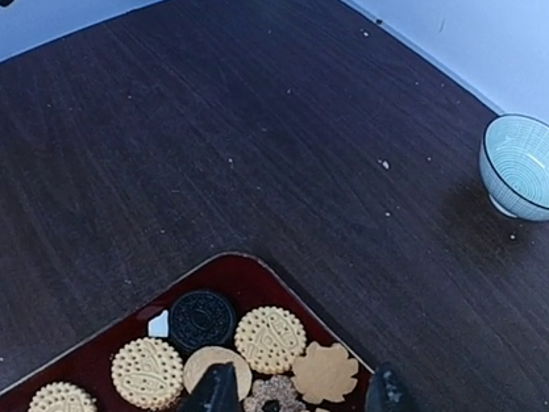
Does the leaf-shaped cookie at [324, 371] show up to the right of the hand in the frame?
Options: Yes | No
Yes
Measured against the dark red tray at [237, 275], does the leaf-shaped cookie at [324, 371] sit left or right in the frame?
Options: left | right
right
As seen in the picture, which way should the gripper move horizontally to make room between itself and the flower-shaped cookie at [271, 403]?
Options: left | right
right
